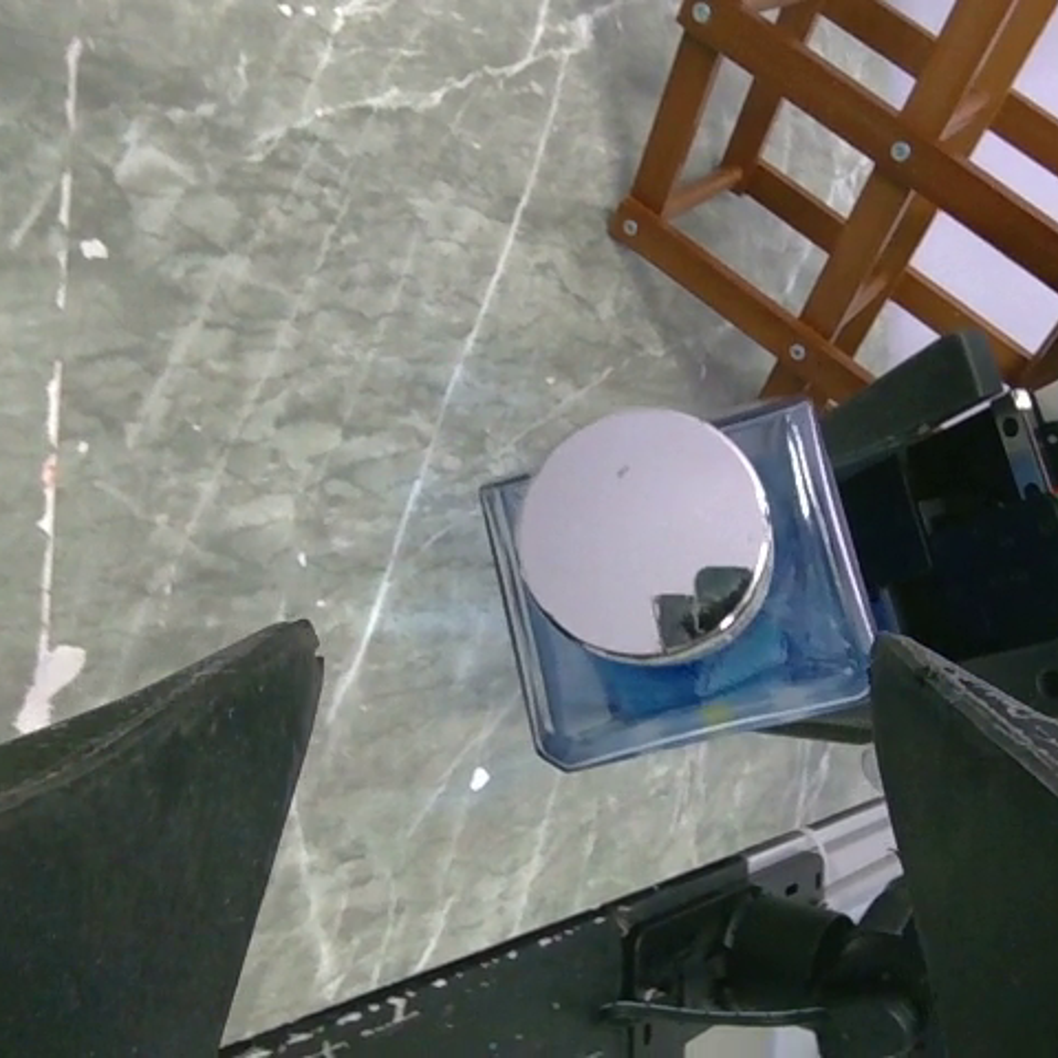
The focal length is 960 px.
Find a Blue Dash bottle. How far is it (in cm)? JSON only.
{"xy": [668, 538], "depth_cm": 13.4}
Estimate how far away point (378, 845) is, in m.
0.363
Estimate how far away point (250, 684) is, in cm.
12.2
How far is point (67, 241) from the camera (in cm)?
28.1
